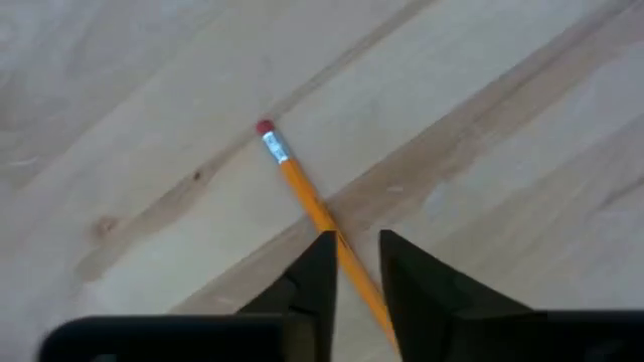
(1) What is the separation between the fingertips and the orange pencil?
Solution: about 2 inches
